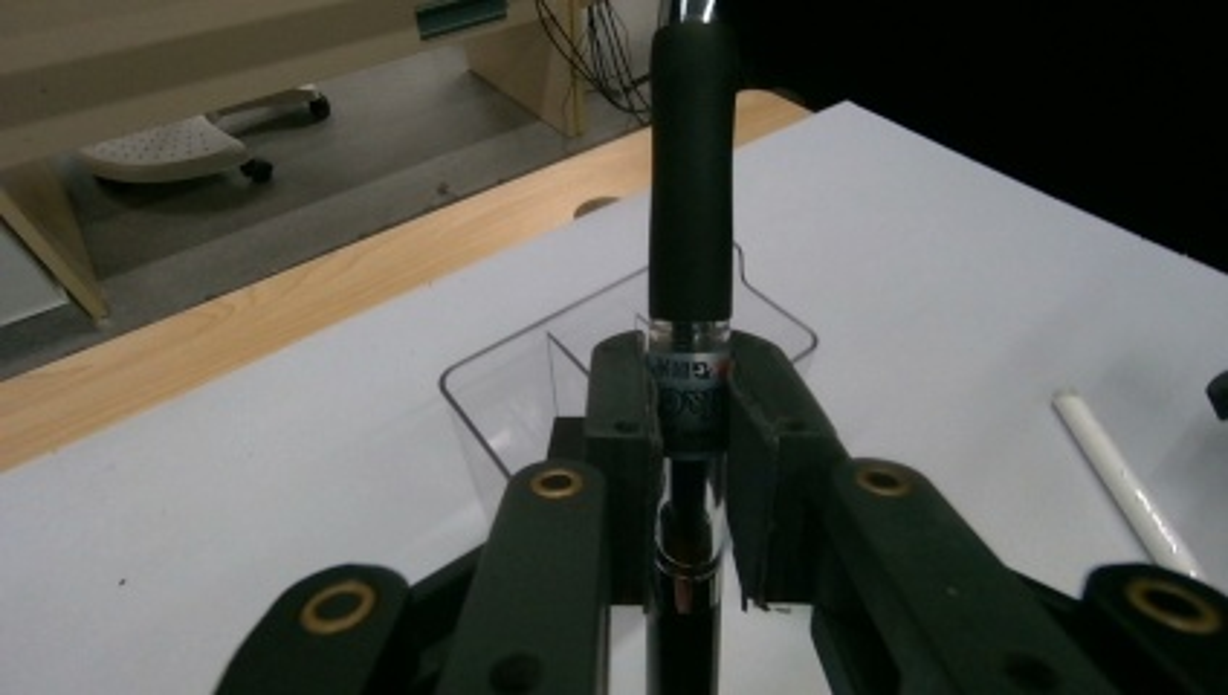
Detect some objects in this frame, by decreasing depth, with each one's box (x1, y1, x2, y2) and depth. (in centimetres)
1. office chair: [78, 84, 330, 182], 149.4 cm
2. white stick: [1054, 391, 1202, 579], 27.4 cm
3. clear plastic container: [440, 246, 817, 513], 23.1 cm

